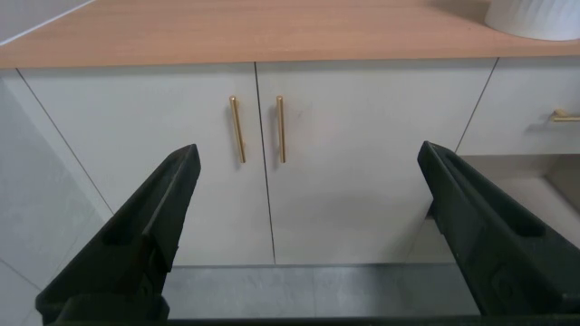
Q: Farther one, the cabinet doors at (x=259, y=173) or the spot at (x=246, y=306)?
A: The spot at (x=246, y=306), by depth.
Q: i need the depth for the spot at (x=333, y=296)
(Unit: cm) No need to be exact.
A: It's about 85 centimetres away.
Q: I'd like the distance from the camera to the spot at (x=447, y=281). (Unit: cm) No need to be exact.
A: The spot at (x=447, y=281) sits about 88 centimetres away.
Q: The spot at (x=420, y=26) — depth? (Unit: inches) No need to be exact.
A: It's roughly 18 inches from the lens.
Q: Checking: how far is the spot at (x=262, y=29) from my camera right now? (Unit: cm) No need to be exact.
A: Close to 44 centimetres.
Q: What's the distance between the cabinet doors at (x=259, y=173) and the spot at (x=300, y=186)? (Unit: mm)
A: The distance is about 83 millimetres.
